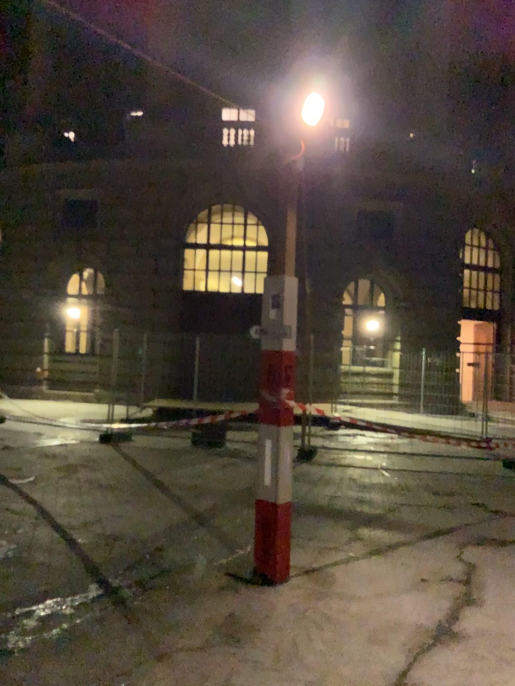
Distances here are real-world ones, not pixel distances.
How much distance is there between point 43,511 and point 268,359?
2538 millimetres

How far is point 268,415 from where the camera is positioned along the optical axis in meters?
3.82

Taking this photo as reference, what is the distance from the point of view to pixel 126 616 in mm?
3086

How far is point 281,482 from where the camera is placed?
385 cm

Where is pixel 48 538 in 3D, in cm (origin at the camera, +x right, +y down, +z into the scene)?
(-153, 149, 422)

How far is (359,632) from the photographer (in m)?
3.05

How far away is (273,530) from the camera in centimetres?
376

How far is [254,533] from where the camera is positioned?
12.5ft

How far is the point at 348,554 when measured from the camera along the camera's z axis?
173 inches

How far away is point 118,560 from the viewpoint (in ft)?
12.8

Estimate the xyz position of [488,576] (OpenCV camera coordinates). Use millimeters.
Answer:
(1632, 1696, 4051)

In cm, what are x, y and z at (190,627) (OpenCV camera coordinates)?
(-35, 153, 301)

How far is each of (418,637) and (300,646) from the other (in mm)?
656

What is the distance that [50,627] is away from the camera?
2906 mm
